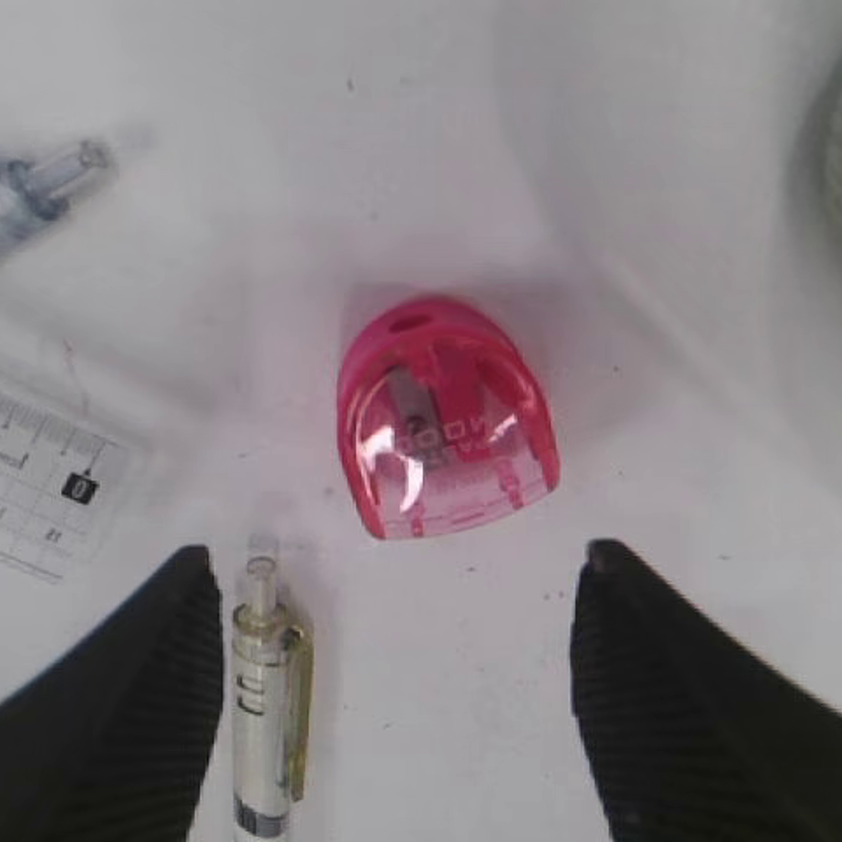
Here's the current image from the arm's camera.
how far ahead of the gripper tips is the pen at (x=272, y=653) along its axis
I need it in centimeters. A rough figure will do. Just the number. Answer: 3
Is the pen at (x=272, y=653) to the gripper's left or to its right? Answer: left
